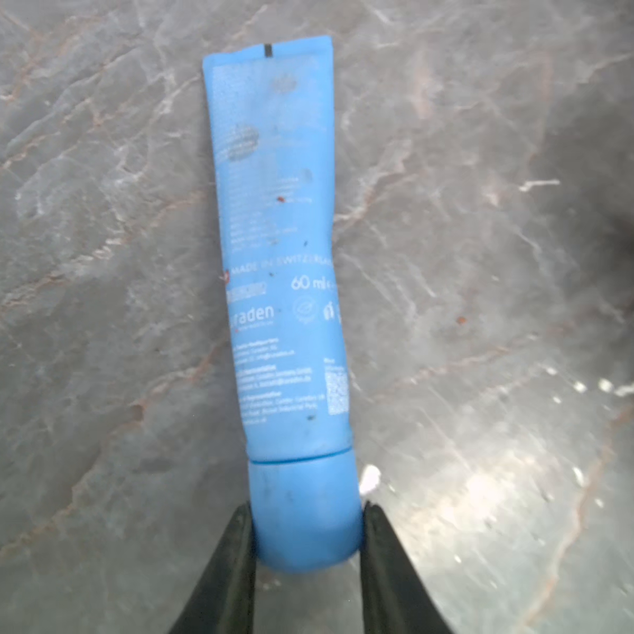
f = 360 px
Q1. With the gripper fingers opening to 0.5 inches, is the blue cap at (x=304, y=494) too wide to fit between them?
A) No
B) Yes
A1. B

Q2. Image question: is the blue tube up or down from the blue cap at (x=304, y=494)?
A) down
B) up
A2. B

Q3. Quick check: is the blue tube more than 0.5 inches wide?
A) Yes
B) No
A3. A

